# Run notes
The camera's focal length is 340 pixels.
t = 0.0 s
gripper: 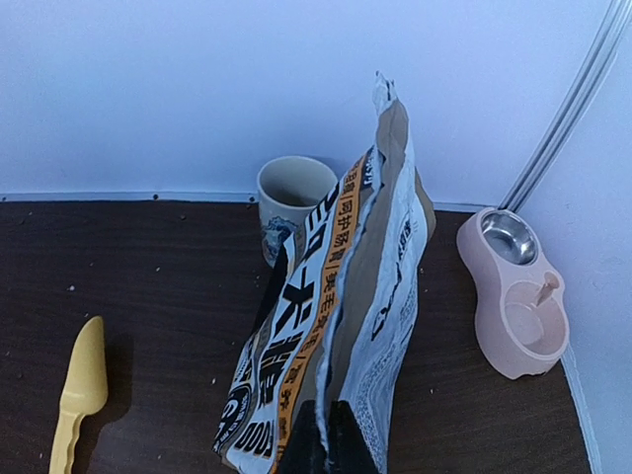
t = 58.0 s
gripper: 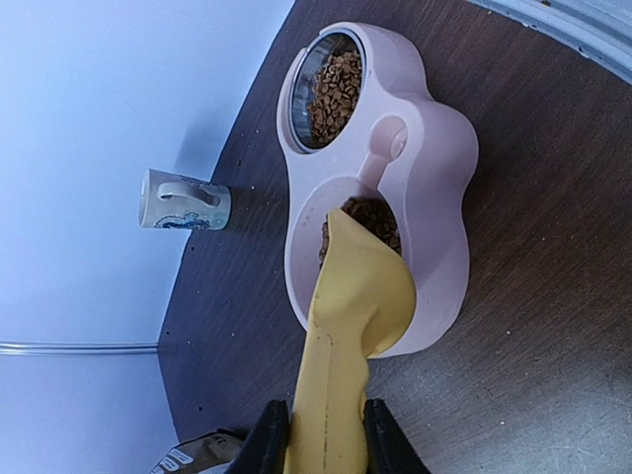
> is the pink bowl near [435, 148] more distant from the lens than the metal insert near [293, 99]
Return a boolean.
false
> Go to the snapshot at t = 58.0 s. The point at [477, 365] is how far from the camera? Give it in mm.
about 200 mm
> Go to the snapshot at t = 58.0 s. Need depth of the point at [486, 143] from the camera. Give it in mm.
about 208 mm
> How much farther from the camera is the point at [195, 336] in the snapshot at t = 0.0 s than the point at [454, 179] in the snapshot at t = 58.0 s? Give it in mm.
174 mm
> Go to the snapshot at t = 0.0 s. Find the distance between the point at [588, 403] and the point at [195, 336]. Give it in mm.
about 608 mm
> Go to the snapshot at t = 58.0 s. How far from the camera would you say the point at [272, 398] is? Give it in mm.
about 395 mm
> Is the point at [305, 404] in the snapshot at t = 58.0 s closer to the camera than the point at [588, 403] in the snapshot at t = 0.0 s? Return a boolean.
true
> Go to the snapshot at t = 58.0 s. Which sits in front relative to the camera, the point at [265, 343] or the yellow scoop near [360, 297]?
the yellow scoop near [360, 297]
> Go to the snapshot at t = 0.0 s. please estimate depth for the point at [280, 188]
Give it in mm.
about 415 mm
